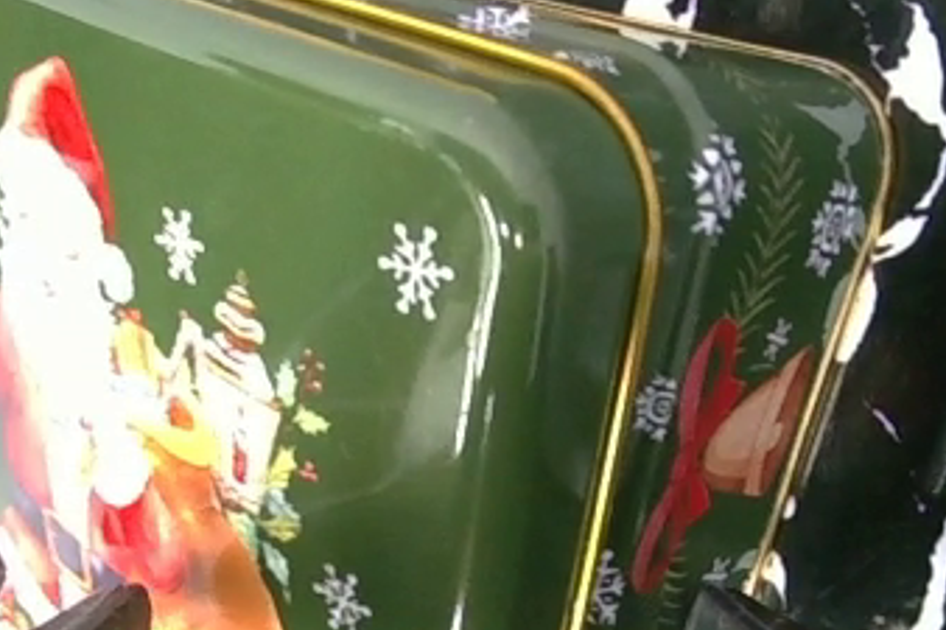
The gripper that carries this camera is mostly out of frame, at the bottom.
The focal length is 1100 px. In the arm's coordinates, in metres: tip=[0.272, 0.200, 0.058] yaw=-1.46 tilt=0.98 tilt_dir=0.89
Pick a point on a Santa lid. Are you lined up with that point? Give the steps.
Santa lid: at (46, 110)
Spot straight below the gripper: (415, 613)
Offset right in the picture ≈ -0.040 m
Offset up in the picture ≈ 0.067 m
Picture right, in the arm's axes = (cos(yaw), sin(yaw)) = (cos(-1.46), sin(-1.46)) = (0.111, -0.994)
Picture up, in the arm's axes = (-sin(yaw), cos(yaw)) = (0.994, 0.111)
Move = offset right * picture right + offset up * picture up = -0.040 * (0.111, -0.994) + 0.067 * (0.994, 0.111) = (0.062, 0.047) m
Target = tip + move = (0.272, 0.200) + (0.062, 0.047) = (0.334, 0.247) m
Distance to move = sqrt(0.062^2 + 0.047^2) = 0.078 m
Lined up (within 0.02 m)? 0.078 >= 0.02, so no
